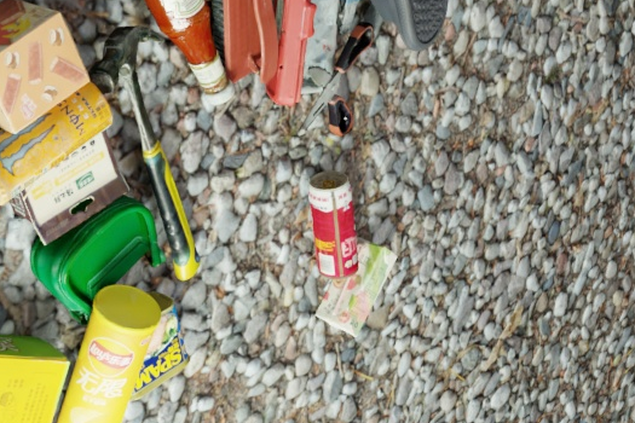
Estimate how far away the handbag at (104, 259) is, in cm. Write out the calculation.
Edges: (47, 289), (149, 210)
Physical span: about 13.7 cm
Span in the image = sqrt((149 - 47)^2 + (289 - 210)^2) = 129 px
Focal length: about 1110 px
Depth = focal length * physical span / span in the image = 1110 * 13.7 / 129 = 117.9 cm
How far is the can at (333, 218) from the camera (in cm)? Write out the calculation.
Edges: (327, 171), (340, 277)
Physical span: about 13.6 cm
Span in the image = sqrt((340 - 327)^2 + (277 - 171)^2) = 107 px
Depth = focal length * physical span / span in the image = 1110 * 13.6 / 107 = 141.1 cm
